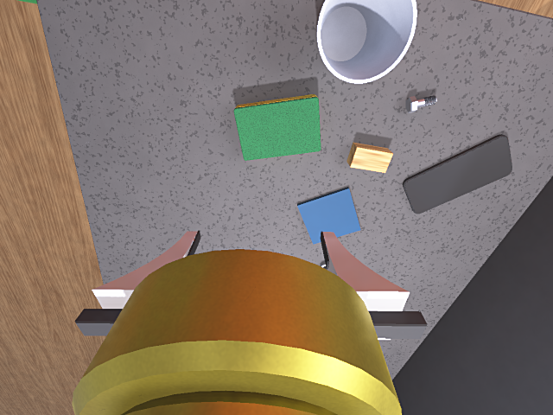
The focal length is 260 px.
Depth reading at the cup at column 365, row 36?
roughly 319 mm
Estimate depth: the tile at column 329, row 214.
roughly 450 mm
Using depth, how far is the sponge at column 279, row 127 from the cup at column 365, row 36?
roughly 149 mm
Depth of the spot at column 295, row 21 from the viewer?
roughly 315 mm
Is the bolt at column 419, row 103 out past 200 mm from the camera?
yep
